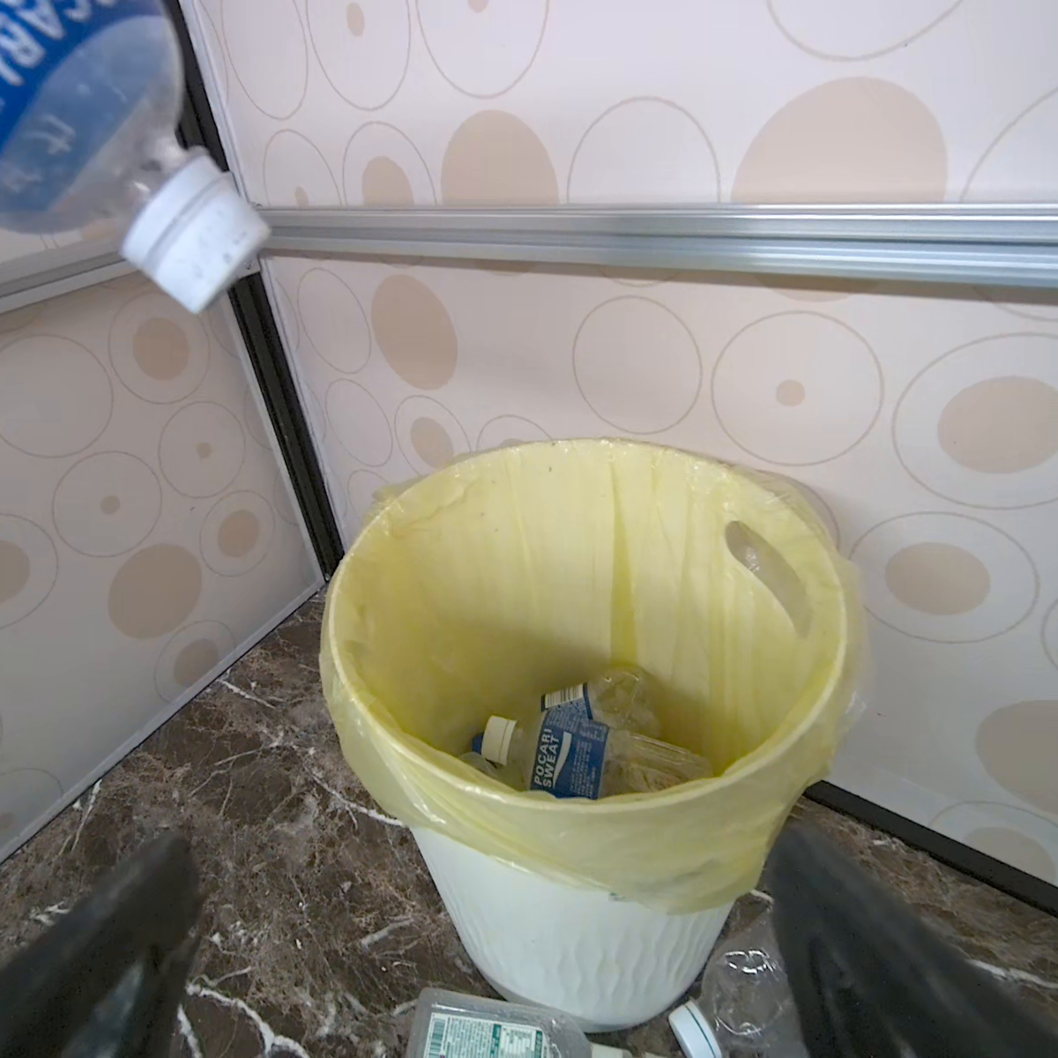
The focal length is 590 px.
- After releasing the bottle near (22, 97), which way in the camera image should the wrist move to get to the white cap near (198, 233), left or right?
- right
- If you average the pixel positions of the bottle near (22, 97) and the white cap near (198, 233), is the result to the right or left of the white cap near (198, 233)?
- left
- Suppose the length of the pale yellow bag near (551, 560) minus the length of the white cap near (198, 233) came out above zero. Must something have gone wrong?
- no
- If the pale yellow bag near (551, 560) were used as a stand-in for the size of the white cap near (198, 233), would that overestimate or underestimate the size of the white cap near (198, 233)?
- overestimate
